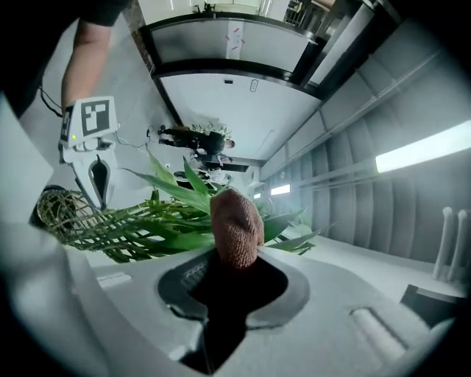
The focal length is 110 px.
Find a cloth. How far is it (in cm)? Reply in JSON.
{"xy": [237, 222], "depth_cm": 8.9}
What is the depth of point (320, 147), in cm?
201.4
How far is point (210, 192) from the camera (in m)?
0.428
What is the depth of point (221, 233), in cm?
8.7
